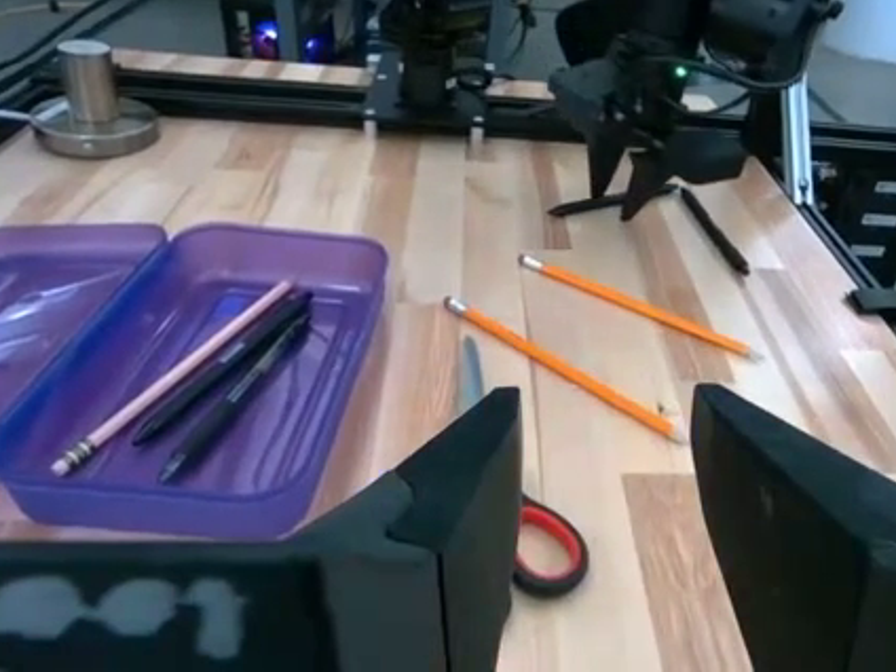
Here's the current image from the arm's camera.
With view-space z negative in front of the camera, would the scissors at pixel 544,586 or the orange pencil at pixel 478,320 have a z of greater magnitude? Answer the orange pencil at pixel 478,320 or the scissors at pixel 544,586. the orange pencil
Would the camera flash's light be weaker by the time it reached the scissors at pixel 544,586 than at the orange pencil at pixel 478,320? no
